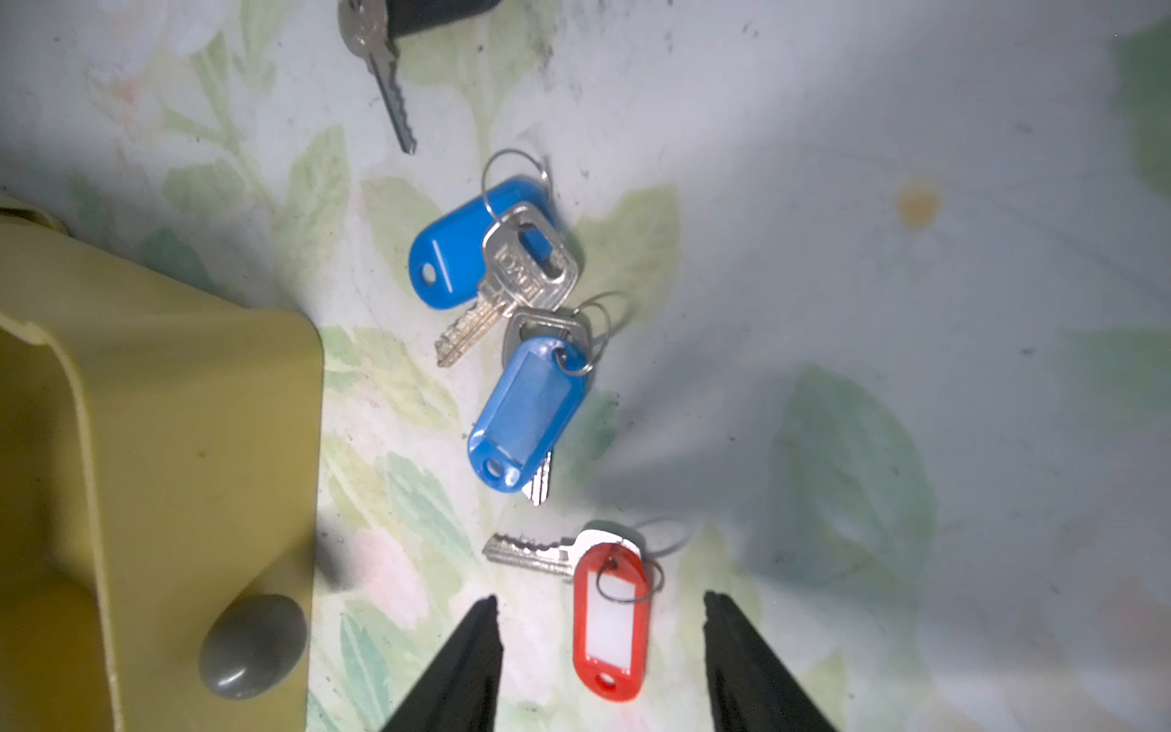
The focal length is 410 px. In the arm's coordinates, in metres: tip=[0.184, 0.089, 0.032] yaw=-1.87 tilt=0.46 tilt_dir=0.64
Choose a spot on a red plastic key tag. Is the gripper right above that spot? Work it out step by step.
Red plastic key tag: pixel (612, 623)
Going straight down, the gripper lands at: (620, 561)
Error right in the picture ≈ -0.002 m
Error up in the picture ≈ -0.020 m
Picture right, in the arm's axes = (cos(yaw), sin(yaw)) = (cos(-1.87), sin(-1.87)) = (-0.295, -0.956)
Picture up, in the arm's axes = (-sin(yaw), cos(yaw)) = (0.956, -0.295)
Move = error right * picture right + error up * picture up = -0.002 * (-0.295, -0.956) + (-0.020) * (0.956, -0.295) = (-0.019, 0.008) m
Target = tip + move = (0.184, 0.089) + (-0.019, 0.008) = (0.165, 0.097) m
Length of the move = sqrt((-0.019)^2 + 0.008^2) = 0.021 m
Lined up (within 0.02 m)? 0.021 >= 0.02, so no
